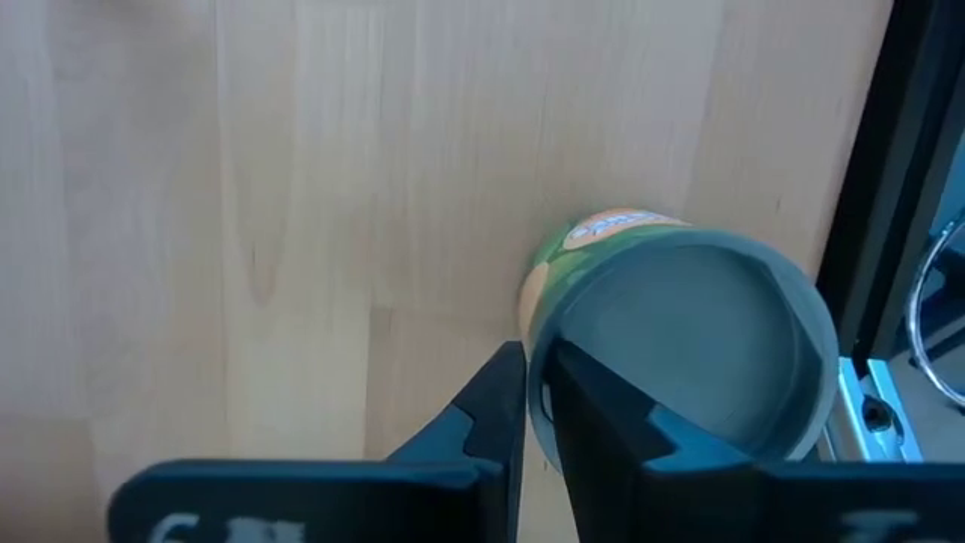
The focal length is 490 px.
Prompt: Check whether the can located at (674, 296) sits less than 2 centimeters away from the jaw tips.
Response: no

